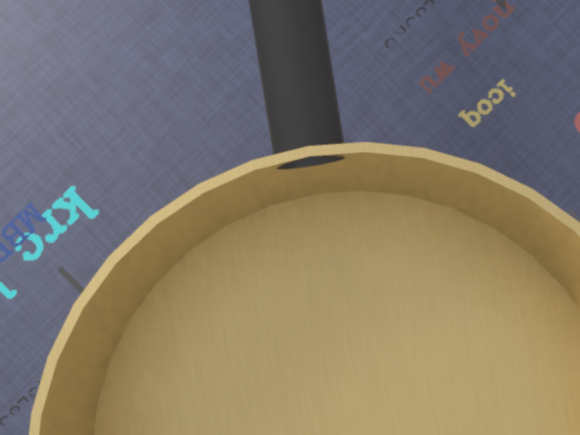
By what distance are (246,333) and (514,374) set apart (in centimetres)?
9.6

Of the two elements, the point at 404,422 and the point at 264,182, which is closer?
the point at 264,182

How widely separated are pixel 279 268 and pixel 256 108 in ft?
0.192

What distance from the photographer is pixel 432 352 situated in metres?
0.696

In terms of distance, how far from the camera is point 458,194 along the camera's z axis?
0.654 m

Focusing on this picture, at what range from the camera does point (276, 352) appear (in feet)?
2.289

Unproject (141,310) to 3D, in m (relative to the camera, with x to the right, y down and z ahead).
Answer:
(-0.053, 0.033, 0.700)

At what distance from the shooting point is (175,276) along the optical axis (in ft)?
2.298

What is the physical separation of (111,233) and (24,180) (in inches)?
1.46

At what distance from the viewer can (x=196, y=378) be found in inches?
27.48

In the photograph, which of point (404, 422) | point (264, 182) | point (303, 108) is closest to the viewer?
point (303, 108)

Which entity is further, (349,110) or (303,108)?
(349,110)

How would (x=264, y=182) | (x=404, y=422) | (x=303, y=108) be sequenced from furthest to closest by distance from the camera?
(x=404, y=422), (x=264, y=182), (x=303, y=108)

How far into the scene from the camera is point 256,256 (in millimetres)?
700

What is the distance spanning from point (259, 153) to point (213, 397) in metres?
0.089

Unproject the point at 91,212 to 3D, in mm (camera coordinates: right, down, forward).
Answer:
(-71, -2, 707)

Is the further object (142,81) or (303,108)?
(142,81)

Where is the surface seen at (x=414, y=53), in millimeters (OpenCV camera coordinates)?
(45, -59, 707)

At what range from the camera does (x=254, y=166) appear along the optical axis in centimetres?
59.1

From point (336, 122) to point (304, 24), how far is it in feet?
0.104

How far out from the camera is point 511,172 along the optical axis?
70.4 cm

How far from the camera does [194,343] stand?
0.699m
